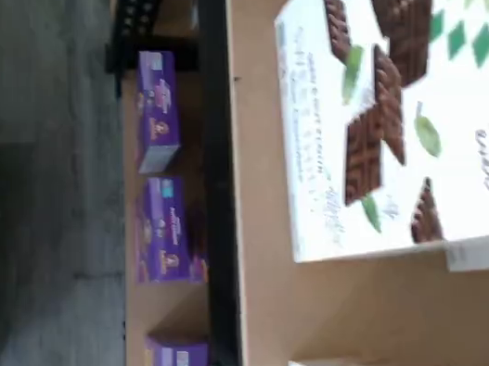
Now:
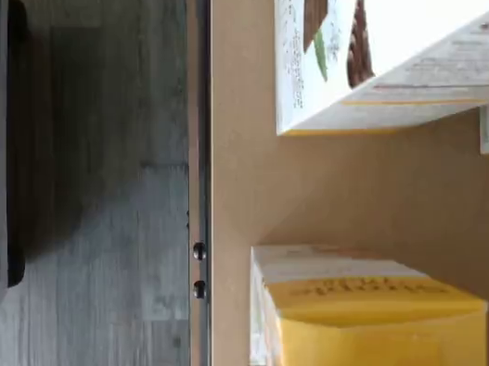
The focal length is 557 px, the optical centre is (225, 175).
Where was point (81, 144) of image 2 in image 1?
[11, 258]
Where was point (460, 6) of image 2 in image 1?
out of view
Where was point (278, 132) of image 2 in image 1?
[298, 260]
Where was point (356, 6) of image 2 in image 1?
[422, 191]
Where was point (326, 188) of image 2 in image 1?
[337, 306]
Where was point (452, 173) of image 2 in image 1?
[430, 289]
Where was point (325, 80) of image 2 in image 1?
[378, 231]
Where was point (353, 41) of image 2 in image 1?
[419, 213]
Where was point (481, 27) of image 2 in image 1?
out of view
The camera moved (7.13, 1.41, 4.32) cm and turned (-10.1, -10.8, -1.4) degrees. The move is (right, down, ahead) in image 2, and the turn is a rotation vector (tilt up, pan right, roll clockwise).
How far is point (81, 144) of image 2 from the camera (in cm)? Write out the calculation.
Same point in image 1: (11, 258)
Lens distortion: small
With the camera's turn undone = (11, 258) rotated by (10.1, 10.8, 1.4) degrees = (126, 154)
Disparity in x = 126 - 81 = 45 px
Pixels from centre = 126 - 225 = -99 px
Depth = (focal length * move right - pixels from centre * move ahead) / disparity = (557 * 7.13 - (-99) * 4.32) / 45 = (3971.41 - (-427.68)) / 45 = 4399.09 / 45 = 97.8 cm
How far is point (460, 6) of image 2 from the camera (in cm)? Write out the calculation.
Same point in image 1: out of view, so can't triangulate
Estimated depth ≈ 8.5 cm
